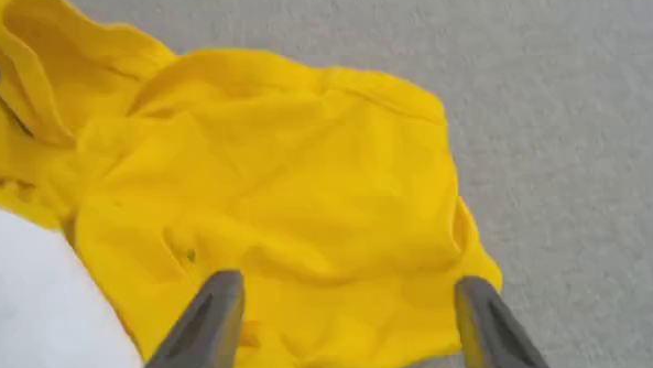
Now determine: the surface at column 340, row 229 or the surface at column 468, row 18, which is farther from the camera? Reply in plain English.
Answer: Of the surface at column 340, row 229 and the surface at column 468, row 18, the camera is farther from the surface at column 468, row 18.
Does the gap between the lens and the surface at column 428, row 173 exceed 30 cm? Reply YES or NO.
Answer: NO
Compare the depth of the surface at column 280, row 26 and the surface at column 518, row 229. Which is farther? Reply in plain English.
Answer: Between the surface at column 280, row 26 and the surface at column 518, row 229, the one lying at greater depth is the surface at column 280, row 26.
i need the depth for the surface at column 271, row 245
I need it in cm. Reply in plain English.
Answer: The surface at column 271, row 245 has a depth from the camera of 17.7 cm.
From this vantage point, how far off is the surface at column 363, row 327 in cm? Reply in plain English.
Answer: Relative to the camera, the surface at column 363, row 327 sits at a depth of 17.0 cm.
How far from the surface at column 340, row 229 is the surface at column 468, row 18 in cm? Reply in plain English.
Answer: Taking depth into account, the surface at column 468, row 18 and the surface at column 340, row 229 are 14.2 cm apart.
